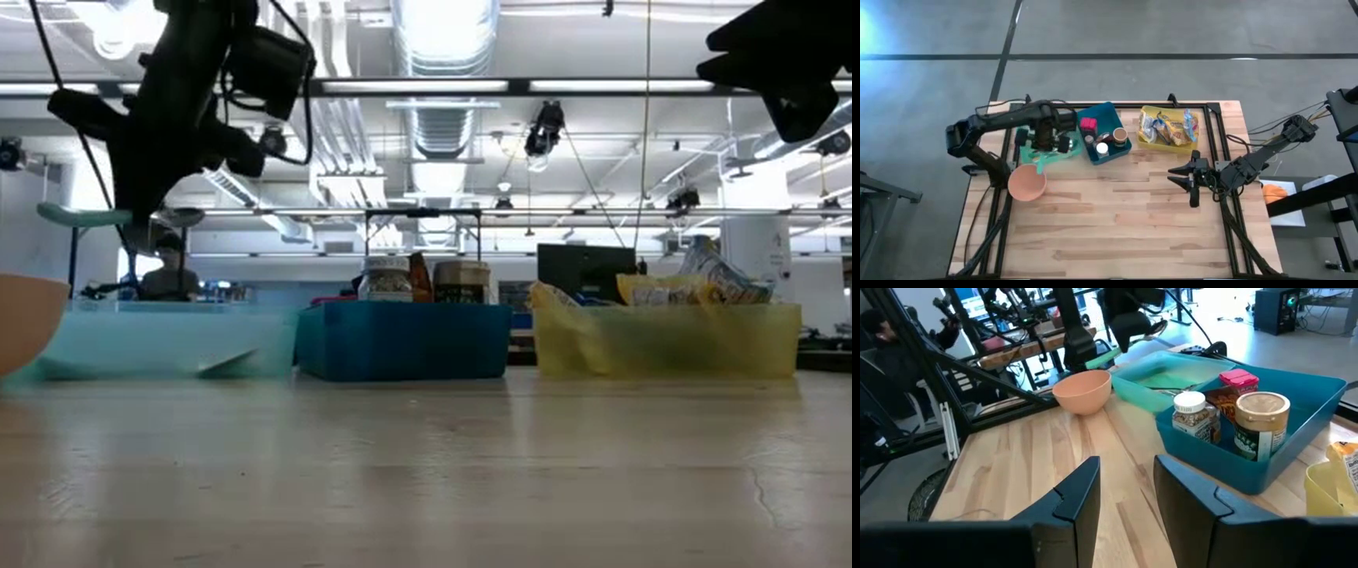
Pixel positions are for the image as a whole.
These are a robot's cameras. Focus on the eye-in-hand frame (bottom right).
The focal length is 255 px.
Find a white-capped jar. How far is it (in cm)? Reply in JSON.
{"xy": [1190, 416], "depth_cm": 36.3}
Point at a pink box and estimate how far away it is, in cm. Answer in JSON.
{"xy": [1239, 379], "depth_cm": 43.6}
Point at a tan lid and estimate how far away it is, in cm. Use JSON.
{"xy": [1261, 424], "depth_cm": 29.9}
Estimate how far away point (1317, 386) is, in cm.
42.2
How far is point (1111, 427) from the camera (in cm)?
56.0
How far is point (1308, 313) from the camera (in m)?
3.117
